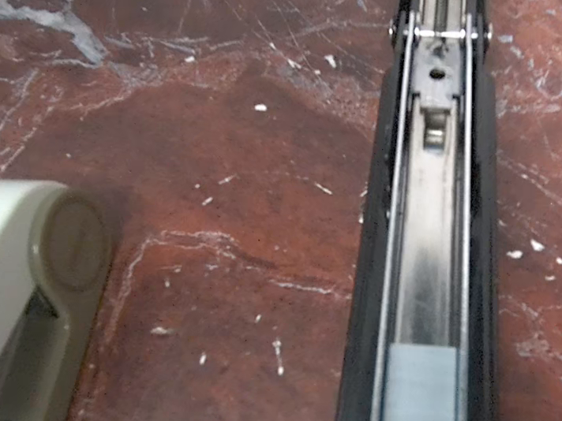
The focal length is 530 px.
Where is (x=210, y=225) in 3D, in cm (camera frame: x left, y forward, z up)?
(1.7, 15.2, -0.4)

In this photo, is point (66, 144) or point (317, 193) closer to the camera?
point (317, 193)

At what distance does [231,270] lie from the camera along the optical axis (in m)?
0.144

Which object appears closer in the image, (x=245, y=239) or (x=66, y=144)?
(x=245, y=239)

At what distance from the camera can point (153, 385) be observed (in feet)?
0.441

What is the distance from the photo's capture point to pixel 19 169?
0.177 m

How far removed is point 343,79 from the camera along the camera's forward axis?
6.51 inches

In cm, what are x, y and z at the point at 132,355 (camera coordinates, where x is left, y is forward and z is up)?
(3.4, 13.9, -3.3)

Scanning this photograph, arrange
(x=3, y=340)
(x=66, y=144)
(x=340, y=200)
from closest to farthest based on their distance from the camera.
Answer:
(x=3, y=340) < (x=340, y=200) < (x=66, y=144)

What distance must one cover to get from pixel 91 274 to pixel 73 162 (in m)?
0.042

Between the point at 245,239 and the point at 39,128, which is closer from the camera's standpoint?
the point at 245,239

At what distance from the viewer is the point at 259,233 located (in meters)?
0.147

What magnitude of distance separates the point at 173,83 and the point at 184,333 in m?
0.077

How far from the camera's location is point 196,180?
16.0 centimetres

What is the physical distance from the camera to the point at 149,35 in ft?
0.631

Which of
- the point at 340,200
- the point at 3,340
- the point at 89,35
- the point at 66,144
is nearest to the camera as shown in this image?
the point at 3,340

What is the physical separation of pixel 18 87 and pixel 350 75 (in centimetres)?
10.3

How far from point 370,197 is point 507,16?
8.0cm

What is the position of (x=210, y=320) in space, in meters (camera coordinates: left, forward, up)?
(0.016, 0.139, -0.026)

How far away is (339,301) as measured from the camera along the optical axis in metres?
0.132

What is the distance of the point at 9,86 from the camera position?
0.194m
